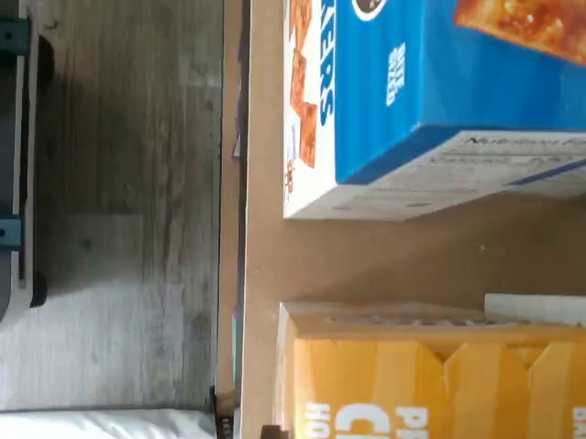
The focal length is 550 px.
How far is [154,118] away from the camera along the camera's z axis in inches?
41.33

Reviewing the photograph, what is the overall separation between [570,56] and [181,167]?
972mm

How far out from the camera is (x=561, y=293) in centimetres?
34.4

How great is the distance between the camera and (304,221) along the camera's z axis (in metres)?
0.32

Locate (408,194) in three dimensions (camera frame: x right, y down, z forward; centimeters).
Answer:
(4.5, -1.0, 21.5)

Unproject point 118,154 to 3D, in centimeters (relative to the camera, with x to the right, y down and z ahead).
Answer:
(-32.2, -12.0, 103.2)

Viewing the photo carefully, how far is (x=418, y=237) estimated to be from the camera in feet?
1.08

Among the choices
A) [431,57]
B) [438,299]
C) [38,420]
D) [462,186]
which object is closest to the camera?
[431,57]

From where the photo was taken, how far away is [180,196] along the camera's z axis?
1041 mm

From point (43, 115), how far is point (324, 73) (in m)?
0.94

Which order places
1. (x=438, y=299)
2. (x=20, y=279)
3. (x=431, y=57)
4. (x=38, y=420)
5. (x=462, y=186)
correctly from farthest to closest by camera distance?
(x=38, y=420) > (x=20, y=279) > (x=438, y=299) > (x=462, y=186) > (x=431, y=57)

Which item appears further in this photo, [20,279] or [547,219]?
[20,279]

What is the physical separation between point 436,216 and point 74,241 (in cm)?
82.1

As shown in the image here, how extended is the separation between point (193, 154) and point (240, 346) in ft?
2.54

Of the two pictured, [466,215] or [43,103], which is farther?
[43,103]

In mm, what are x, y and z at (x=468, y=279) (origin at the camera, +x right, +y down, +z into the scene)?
(106, 36, 333)

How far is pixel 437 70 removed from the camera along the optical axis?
0.12m

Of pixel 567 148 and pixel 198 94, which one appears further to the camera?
pixel 198 94

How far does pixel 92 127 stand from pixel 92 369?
436mm

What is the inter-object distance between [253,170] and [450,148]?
198 millimetres

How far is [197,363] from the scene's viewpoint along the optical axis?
101.0 centimetres

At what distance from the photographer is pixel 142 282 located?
1.01 metres

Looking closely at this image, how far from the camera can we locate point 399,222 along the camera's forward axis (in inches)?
12.98
